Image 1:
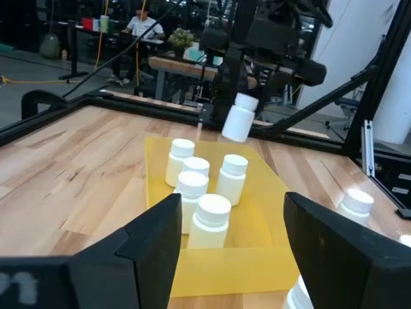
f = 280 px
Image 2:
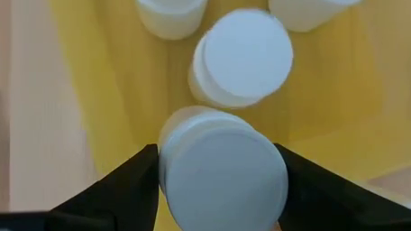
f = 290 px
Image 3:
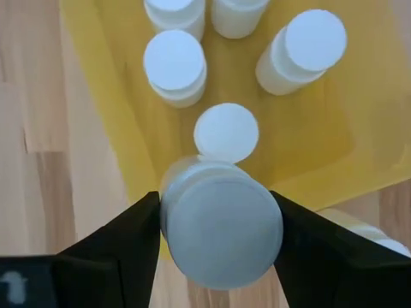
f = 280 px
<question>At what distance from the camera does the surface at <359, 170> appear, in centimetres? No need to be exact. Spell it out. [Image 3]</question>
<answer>Twenty-four centimetres</answer>
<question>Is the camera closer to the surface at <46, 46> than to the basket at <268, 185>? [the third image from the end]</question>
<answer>No</answer>
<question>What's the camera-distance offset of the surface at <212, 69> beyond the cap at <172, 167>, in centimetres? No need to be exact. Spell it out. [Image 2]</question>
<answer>Three centimetres</answer>
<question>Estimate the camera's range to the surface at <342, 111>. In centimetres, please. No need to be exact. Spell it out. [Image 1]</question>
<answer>Three hundred eighty-six centimetres</answer>
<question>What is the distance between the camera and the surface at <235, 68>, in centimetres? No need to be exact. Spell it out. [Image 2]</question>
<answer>Twelve centimetres</answer>
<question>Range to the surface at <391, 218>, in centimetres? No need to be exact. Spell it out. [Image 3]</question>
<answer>Twenty-four centimetres</answer>
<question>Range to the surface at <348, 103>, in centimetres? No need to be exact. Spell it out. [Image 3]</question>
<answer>Twenty-four centimetres</answer>
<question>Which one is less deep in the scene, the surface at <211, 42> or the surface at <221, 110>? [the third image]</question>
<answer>The surface at <221, 110></answer>
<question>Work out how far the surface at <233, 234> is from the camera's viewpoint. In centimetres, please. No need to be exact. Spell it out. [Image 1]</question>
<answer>Thirty-six centimetres</answer>
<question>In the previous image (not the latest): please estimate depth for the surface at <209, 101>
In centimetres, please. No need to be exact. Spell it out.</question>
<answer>Fifteen centimetres</answer>
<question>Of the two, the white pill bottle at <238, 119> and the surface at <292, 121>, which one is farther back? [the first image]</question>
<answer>The surface at <292, 121></answer>
